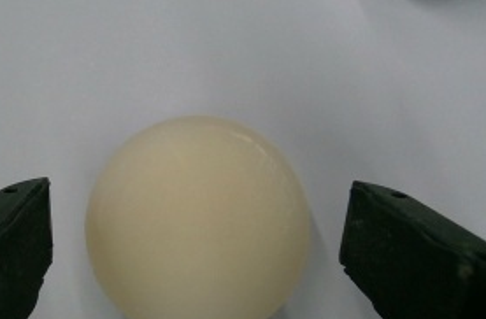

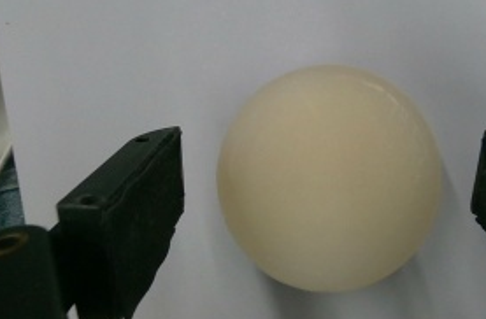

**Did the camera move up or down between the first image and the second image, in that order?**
down

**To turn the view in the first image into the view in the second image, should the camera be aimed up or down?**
down

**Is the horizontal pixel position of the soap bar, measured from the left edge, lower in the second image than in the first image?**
no

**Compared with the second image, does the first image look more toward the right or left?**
right

